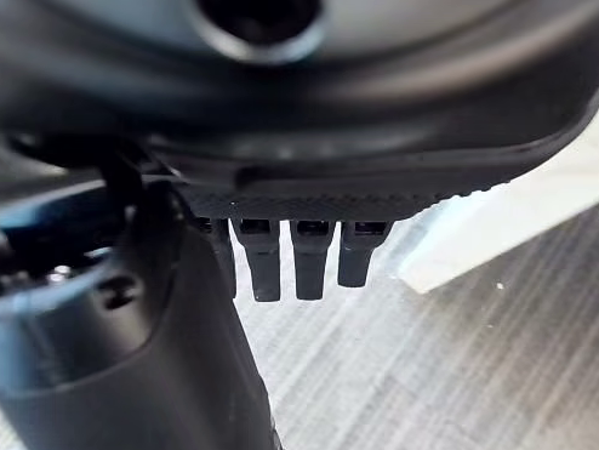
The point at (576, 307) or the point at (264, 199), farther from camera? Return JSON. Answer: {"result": "point at (576, 307)"}
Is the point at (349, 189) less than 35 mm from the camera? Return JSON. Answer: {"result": false}
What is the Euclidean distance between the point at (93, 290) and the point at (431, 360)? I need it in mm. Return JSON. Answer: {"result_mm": 632}
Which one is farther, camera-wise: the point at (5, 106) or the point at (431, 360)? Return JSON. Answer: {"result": "point at (431, 360)"}
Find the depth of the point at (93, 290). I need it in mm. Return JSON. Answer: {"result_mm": 43}
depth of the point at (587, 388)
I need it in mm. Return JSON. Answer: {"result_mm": 557}
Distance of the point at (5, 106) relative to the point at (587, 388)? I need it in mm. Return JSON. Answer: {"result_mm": 766}
